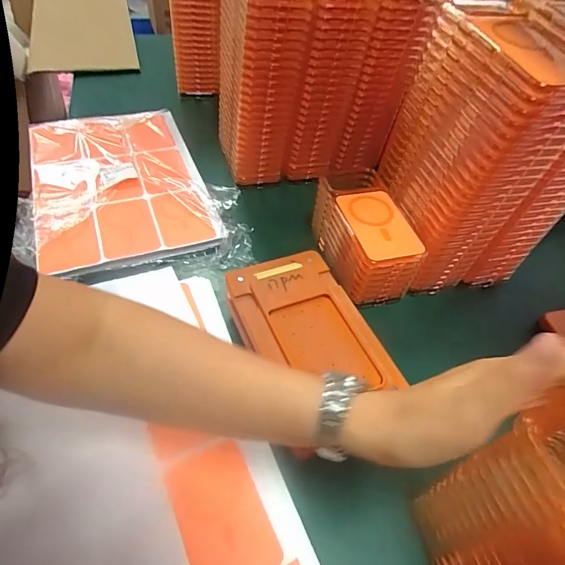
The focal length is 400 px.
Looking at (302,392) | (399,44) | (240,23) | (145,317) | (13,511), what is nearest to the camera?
(302,392)

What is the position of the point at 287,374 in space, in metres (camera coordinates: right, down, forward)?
(0.003, 0.060, 0.266)

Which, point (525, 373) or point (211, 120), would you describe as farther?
point (211, 120)

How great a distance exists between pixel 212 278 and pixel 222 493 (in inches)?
9.91

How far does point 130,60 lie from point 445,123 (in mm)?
774

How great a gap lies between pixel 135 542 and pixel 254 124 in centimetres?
49.0

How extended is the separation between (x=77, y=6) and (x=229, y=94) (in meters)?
0.516

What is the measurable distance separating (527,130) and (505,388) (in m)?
0.245

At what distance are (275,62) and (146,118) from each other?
1.061ft

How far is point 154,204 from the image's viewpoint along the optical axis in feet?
1.903

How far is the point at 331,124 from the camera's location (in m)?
0.604

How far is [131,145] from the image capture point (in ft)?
2.168

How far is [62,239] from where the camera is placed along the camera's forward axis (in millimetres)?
522

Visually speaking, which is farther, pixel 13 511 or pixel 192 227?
pixel 192 227

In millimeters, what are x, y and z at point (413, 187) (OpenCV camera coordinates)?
(155, -112, 477)

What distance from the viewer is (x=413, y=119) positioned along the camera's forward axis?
18.19 inches

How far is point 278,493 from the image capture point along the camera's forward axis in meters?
0.353

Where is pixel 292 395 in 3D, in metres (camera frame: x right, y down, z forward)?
(0.006, 0.072, 0.256)

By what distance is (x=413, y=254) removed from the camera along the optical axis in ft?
1.463

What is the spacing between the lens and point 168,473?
1.155 ft

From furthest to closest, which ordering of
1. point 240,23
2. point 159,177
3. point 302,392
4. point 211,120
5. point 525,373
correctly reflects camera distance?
point 211,120
point 159,177
point 240,23
point 302,392
point 525,373

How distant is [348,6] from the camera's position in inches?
17.95

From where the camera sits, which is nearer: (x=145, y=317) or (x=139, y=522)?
(x=145, y=317)
